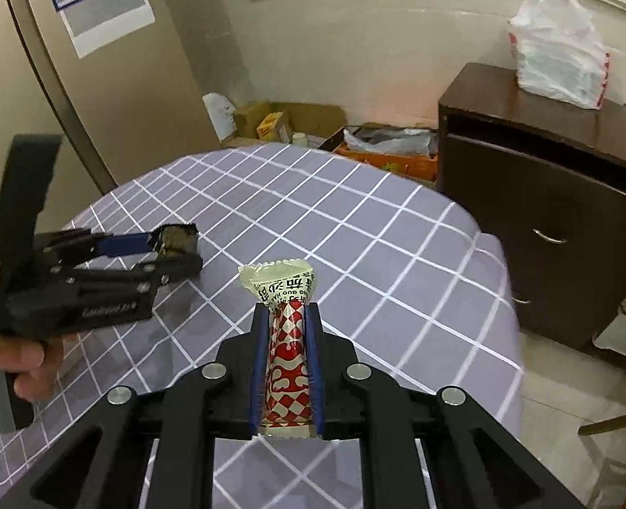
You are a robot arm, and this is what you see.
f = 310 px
**Question:** Which is nearer in depth, the surface at column 468, row 292 or the surface at column 523, row 249?
**Answer:** surface at column 468, row 292

**Question:** How far into the scene is the surface at column 158, row 33, counting from the camera? Answer in inches. Number only.
**Answer:** 28.7

**Question:** Estimate the distance between the camera and the surface at column 541, row 239. Answer in inches. Number only.
**Answer:** 21.3

**Question:** dist the surface at column 78, row 32 to the surface at column 541, row 239? Answer in inches. Number only.
**Answer:** 51.5

